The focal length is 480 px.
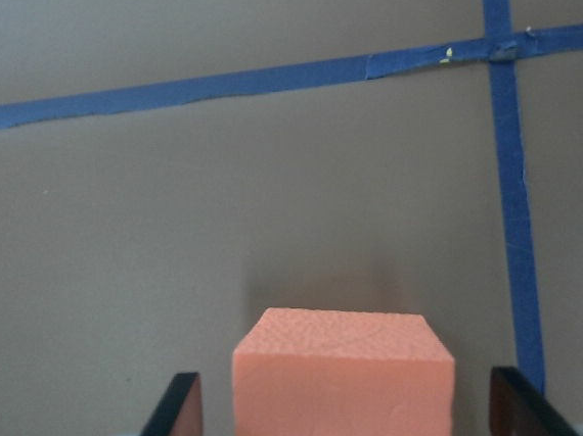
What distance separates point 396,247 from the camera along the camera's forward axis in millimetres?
179

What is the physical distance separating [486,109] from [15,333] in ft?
0.676

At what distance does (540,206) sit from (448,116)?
1.88 inches

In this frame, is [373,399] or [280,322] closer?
[373,399]

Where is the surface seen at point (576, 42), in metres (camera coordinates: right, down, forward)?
(0.105, -0.065, 0.170)

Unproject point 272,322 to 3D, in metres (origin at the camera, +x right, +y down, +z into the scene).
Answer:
(-0.006, 0.035, 0.161)

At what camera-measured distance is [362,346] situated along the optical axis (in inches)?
5.19

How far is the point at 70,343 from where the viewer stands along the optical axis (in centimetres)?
19.5

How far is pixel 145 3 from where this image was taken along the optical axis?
0.616ft

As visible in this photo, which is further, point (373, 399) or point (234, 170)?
point (234, 170)

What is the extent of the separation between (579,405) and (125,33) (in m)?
0.225

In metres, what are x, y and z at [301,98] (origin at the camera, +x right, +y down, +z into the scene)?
(0.004, -0.046, 0.182)

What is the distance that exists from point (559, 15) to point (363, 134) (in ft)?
0.276

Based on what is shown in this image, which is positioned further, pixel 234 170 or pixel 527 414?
pixel 234 170

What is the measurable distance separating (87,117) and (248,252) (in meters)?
0.084

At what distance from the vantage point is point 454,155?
17.6cm

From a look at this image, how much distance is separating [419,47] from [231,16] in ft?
0.241

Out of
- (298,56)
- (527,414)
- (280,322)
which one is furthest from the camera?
(298,56)

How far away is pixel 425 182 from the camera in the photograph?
0.583 ft

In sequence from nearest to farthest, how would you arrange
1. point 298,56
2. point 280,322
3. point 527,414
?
1. point 527,414
2. point 280,322
3. point 298,56

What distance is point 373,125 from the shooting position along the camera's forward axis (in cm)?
17.9

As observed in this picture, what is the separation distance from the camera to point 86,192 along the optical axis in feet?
0.631

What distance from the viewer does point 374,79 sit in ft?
0.586
